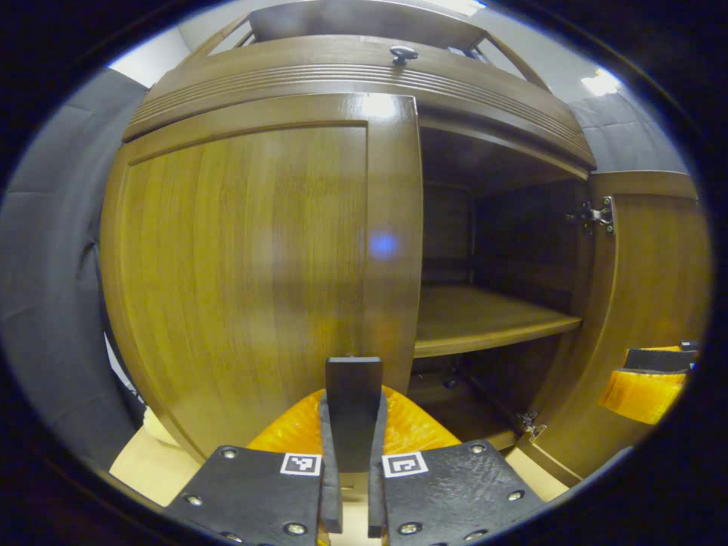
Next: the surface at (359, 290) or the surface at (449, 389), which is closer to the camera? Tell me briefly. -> Closer: the surface at (359, 290)
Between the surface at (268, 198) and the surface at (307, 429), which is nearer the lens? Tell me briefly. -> The surface at (307, 429).
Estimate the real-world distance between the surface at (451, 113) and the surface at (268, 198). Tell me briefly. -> Looks like 0.183 m.
